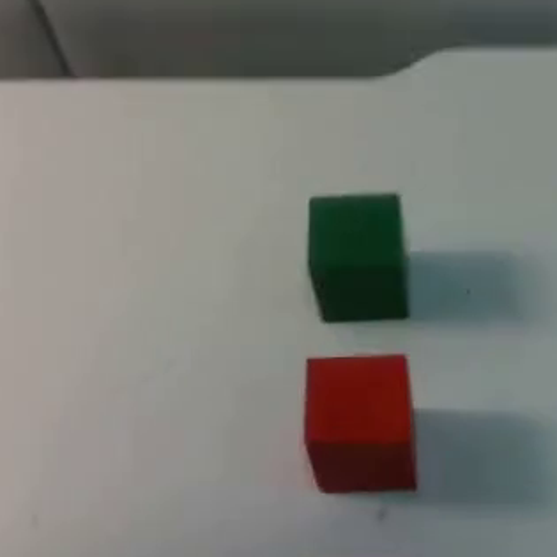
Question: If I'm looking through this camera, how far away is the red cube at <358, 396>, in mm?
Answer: 507 millimetres

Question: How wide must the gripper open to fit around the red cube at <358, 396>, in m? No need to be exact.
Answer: 0.05 metres

